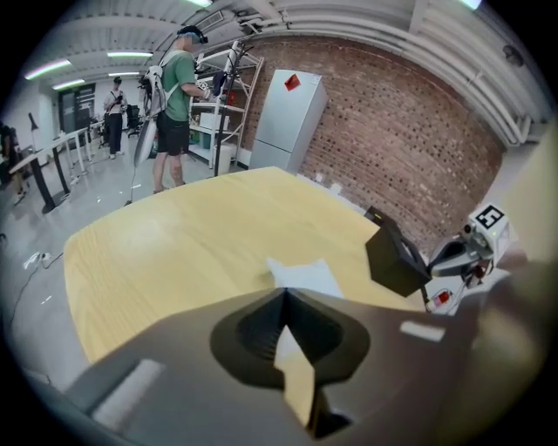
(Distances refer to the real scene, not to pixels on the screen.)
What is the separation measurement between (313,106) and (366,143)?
2.718 feet

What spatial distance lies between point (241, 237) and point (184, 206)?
12.3 cm

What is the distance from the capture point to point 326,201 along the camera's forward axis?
0.41 m

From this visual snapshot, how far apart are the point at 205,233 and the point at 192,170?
232.8cm

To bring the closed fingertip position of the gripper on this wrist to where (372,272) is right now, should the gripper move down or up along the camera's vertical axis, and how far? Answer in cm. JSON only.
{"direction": "down", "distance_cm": 4.3}

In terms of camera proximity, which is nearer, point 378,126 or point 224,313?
point 224,313

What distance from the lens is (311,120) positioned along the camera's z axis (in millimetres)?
1271

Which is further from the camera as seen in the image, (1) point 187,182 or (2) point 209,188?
(1) point 187,182

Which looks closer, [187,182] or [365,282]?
[365,282]

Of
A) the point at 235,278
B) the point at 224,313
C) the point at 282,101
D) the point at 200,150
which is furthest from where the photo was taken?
the point at 200,150

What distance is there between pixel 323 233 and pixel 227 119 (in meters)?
2.52

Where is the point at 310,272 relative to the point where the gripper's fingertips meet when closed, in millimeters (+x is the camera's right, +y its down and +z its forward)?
(32, 19, 73)

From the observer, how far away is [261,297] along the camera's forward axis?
0.282ft

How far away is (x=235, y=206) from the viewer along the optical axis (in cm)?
24.5

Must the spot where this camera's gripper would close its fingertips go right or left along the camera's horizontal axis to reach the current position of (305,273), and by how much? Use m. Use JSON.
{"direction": "right", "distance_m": 0.024}

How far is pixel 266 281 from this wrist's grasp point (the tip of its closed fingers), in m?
0.06

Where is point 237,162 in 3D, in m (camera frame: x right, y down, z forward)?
(-0.925, -1.227, 2.432)

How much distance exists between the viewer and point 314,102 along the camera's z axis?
3.431ft

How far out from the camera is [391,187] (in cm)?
143.6

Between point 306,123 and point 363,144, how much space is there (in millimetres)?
809

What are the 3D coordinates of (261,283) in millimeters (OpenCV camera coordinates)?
(-26, 74, 150)

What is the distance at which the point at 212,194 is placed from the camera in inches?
9.75

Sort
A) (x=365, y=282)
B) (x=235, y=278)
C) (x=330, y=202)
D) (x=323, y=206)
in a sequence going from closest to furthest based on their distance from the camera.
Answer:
(x=235, y=278) → (x=365, y=282) → (x=323, y=206) → (x=330, y=202)

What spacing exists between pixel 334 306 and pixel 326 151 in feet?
6.54

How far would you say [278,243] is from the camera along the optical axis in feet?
0.69

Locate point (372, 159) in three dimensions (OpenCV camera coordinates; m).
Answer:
(1.163, -0.825, 1.419)

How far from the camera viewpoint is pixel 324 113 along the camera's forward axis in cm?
143.1
